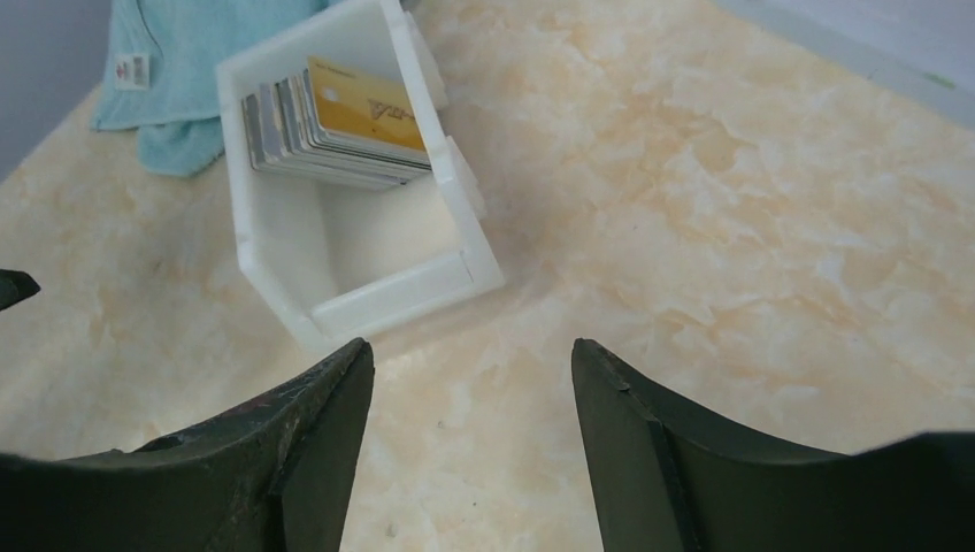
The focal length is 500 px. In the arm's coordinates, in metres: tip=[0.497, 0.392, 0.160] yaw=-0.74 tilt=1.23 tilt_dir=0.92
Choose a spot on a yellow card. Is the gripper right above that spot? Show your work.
Yellow card: pixel (363, 109)
Where the gripper would land: (537, 399)
Gap right in the image ≈ -0.088 m
Gap up in the image ≈ 0.160 m
Image right, in the arm's axes = (cos(yaw), sin(yaw)) = (cos(-0.74), sin(-0.74)) = (0.738, -0.674)
Image up, in the arm's axes = (-sin(yaw), cos(yaw)) = (0.674, 0.738)
Move = gap right × image right + gap up × image up = -0.088 × (0.738, -0.674) + 0.160 × (0.674, 0.738) = (0.043, 0.177) m
Goal = tip + move = (0.497, 0.392) + (0.043, 0.177) = (0.540, 0.569) m
Distance to move = √(0.043² + 0.177²) = 0.182 m
Lined up (within 0.02 m)? 0.182 ≥ 0.02, so no
